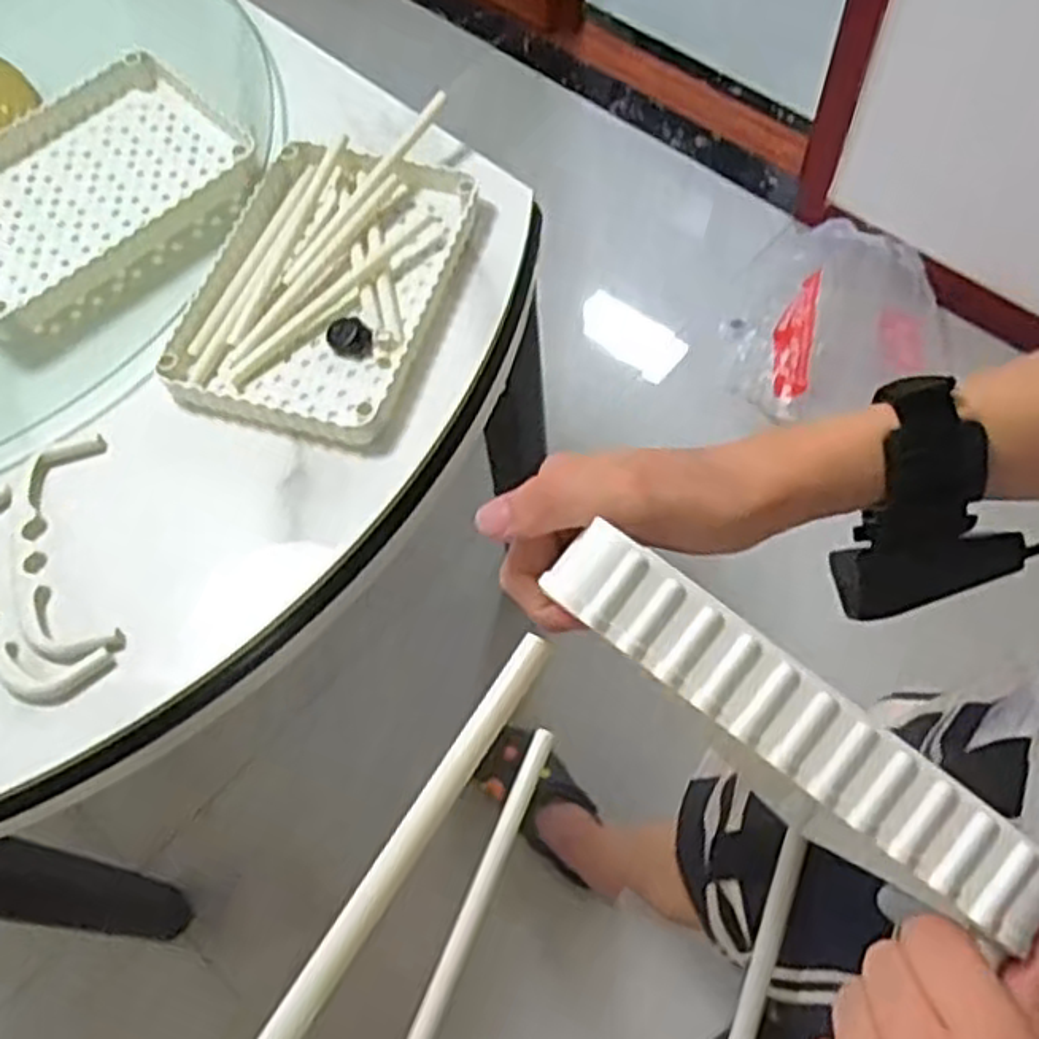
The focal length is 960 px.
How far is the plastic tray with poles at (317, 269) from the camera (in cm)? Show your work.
Edge pixels: (439, 92), (271, 429)
Actual size: about 32.8 cm
Apparent size = sqrt((439 - 271)^2 + (429 - 92)^2) = 377 px
Distance = focal length * actual size / apparent size = 960 * 32.8 / 377 = 83.5 cm
